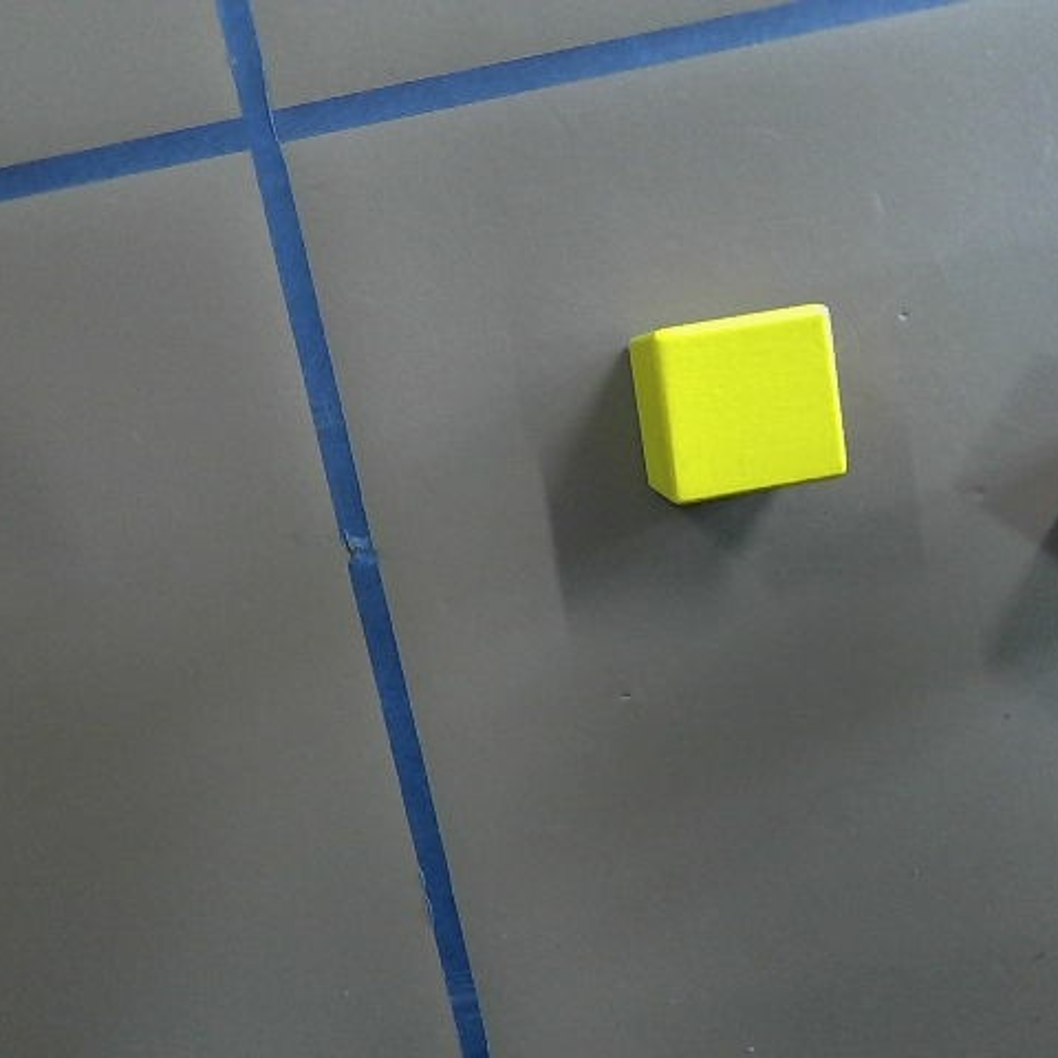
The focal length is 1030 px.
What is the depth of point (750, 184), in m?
0.323
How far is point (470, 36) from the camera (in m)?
0.314
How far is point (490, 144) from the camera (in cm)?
31.8
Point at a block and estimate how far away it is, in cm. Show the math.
Location: (739, 391)
Endpoints: (725, 318), (753, 489)
Apparent size = sqrt((753 - 725)^2 + (489 - 318)^2) = 173 px
Actual size ≈ 4.8 cm
Distance from the camera = focal length * actual size / apparent size = 1030 * 4.8 / 173 = 28.6 cm
